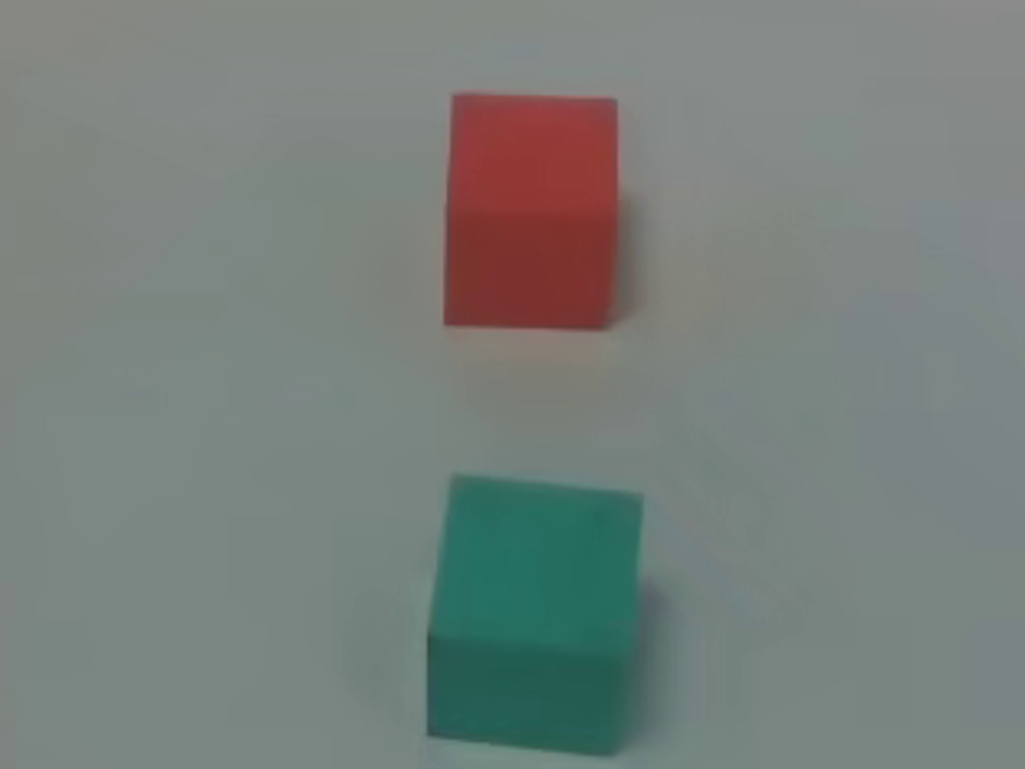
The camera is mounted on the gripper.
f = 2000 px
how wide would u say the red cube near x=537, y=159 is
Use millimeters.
Maybe 39 mm.
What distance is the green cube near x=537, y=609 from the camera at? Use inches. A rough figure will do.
15 in, roughly.
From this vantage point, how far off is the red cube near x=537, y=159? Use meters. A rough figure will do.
About 0.47 m from the camera.
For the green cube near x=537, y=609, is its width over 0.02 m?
yes
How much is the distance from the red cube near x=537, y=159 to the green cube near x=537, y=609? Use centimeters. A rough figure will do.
That's roughly 13 cm.
